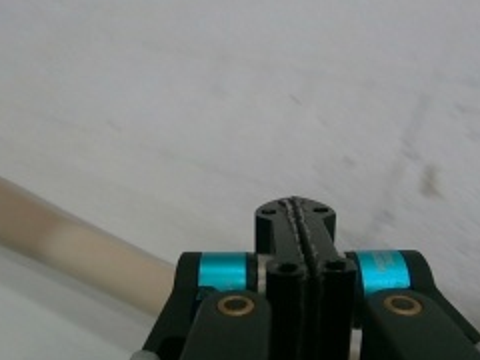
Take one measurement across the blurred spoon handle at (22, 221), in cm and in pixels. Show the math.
True size: about 2.1 cm
Edge pixels: (11, 247), (35, 194)
Size in the image = sqrt((35 - 11)^2 + (247 - 194)^2) = 58 px
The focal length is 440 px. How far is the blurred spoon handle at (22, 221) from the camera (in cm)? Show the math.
Distance = focal length * true size / size in the image = 440 * 2.1 / 58 = 15.9 cm
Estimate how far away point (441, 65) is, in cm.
14.3
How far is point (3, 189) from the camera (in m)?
0.17
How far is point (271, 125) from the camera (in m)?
0.15
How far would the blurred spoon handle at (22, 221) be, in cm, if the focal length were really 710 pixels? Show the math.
Distance = focal length * true size / size in the image = 710 * 2.1 / 58 = 25.7 cm
